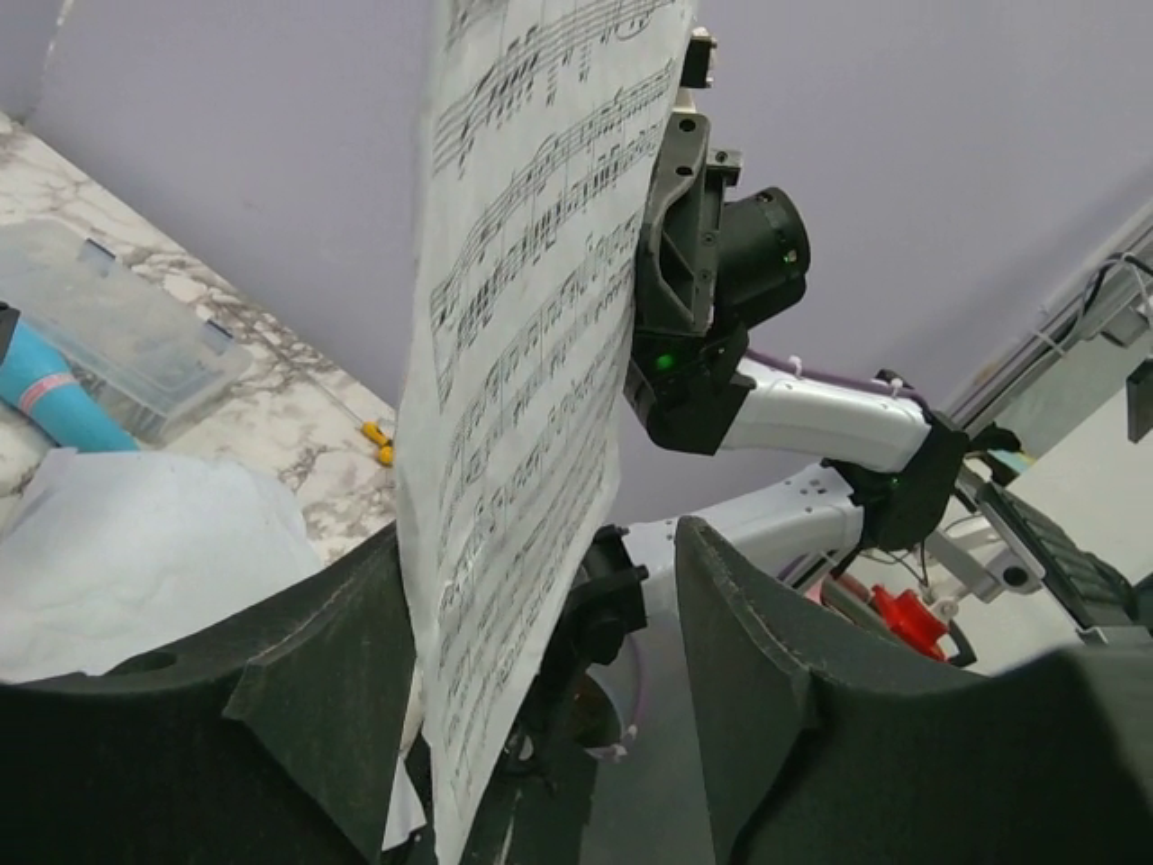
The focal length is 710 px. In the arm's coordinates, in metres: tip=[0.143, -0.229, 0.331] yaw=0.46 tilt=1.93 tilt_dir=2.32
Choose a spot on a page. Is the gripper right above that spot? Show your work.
Page: pixel (494, 350)
Going straight down, the gripper lands at: (464, 633)
Offset right in the picture ≈ -0.030 m (measured in the arm's xy plane; from this camera angle, the point appears right of the landing spot)
Offset up in the picture ≈ 0.017 m
Picture right, in the arm's axes = (cos(yaw), sin(yaw)) = (cos(0.46), sin(0.46)) = (0.896, 0.444)
Picture up, in the arm's axes = (-sin(yaw), cos(yaw)) = (-0.444, 0.896)
Move = offset right × picture right + offset up × picture up = -0.030 × (0.896, 0.444) + 0.017 × (-0.444, 0.896) = (-0.034, 0.002) m
New position = tip + move = (0.143, -0.229) + (-0.034, 0.002) = (0.109, -0.227) m
Distance to move = √((-0.034)² + 0.002²) = 0.034 m
Lined up (within 0.02 m)? 0.034 ≥ 0.02, so no
